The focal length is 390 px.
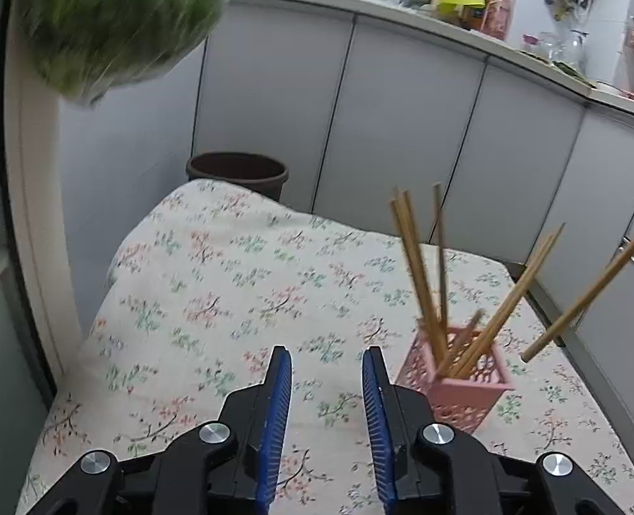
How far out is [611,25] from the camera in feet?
3.477

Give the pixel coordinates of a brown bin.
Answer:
(238,168)

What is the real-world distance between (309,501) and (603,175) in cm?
113.9

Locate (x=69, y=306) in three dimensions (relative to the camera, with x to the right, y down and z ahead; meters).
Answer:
(-0.243, 0.047, 0.329)

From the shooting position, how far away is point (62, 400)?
0.849 ft

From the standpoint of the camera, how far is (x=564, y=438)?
336 mm

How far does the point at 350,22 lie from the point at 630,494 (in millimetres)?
1123

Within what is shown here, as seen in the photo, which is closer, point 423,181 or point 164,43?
point 164,43

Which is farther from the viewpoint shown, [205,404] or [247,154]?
[247,154]

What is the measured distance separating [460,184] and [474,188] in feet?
0.170

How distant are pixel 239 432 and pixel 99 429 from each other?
0.261m

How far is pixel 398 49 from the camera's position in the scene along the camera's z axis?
37.20 inches

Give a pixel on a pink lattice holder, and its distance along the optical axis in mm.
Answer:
(463,388), 268 mm

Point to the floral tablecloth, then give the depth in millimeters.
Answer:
(228, 286), 462 millimeters

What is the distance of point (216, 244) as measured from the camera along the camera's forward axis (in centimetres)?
52.5

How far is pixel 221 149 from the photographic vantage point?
1.088m

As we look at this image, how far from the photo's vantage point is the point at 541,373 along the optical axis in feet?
1.412

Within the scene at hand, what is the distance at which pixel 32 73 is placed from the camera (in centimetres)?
19.2

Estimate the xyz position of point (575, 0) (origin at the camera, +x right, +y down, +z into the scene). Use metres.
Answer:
(1.133, -1.153, 1.181)

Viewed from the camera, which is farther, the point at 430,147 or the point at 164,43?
the point at 430,147
